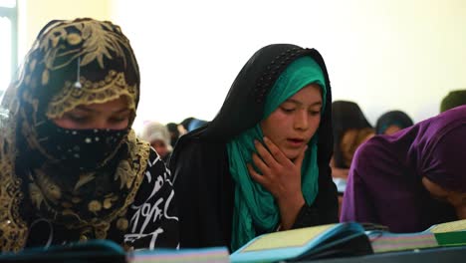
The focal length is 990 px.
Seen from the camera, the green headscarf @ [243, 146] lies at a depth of 233.7cm.
